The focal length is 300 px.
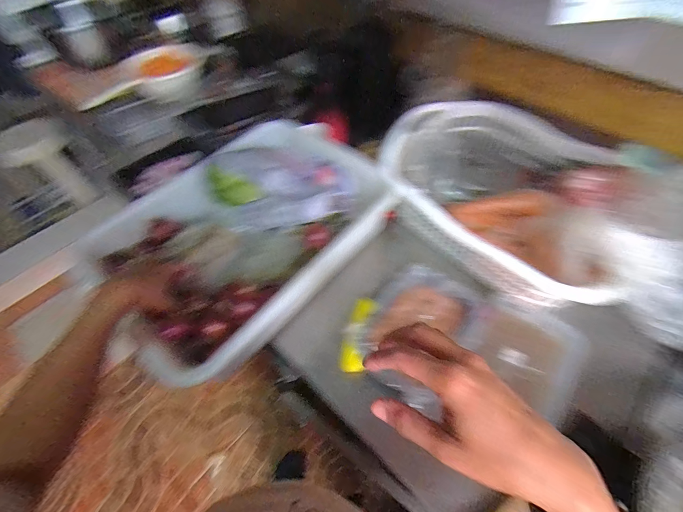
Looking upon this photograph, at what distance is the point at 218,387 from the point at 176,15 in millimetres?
1349

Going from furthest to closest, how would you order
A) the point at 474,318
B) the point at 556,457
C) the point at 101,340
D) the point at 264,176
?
the point at 264,176
the point at 474,318
the point at 101,340
the point at 556,457

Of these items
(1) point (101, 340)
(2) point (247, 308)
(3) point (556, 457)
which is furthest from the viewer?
(2) point (247, 308)

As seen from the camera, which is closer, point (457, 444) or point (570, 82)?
point (457, 444)

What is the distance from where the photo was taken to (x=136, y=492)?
1023 millimetres

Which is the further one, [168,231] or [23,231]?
[23,231]

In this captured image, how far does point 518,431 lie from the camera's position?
0.571 feet

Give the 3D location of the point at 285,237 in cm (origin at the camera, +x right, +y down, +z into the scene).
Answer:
(-10.8, -3.5, 58.1)

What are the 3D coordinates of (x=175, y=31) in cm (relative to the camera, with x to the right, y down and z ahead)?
(-55.4, -75.0, 100.8)

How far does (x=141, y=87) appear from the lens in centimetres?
79.3

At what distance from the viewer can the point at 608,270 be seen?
0.374 meters

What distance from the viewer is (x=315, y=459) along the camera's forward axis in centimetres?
108.1

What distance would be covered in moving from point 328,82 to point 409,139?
0.998ft

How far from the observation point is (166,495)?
1.026m

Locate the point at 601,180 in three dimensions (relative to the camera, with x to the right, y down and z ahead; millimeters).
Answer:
(438, -128, 510)

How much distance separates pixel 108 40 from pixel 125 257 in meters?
0.848

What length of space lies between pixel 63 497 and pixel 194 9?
1694mm

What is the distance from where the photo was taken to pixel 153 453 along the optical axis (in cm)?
109.0

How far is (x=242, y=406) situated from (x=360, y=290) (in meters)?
0.861

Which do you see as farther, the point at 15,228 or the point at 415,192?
the point at 15,228

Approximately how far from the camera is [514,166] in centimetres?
56.4

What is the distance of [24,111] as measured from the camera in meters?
1.422

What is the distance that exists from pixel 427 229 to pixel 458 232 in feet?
0.190
